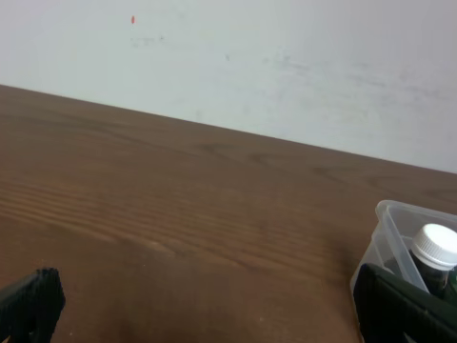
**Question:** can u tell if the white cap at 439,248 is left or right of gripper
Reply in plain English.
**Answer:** With the gripper as reference, the white cap at 439,248 sits to the right.

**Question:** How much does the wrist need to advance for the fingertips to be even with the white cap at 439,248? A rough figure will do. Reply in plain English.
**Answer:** To be level with the white cap at 439,248, the gripper must still advance 0.10 m.

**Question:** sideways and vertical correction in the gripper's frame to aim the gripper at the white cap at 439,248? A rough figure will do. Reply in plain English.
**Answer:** Aligning the claw with the white cap at 439,248 in the gripper frame takes 0.17 m right and 0.07 m down.

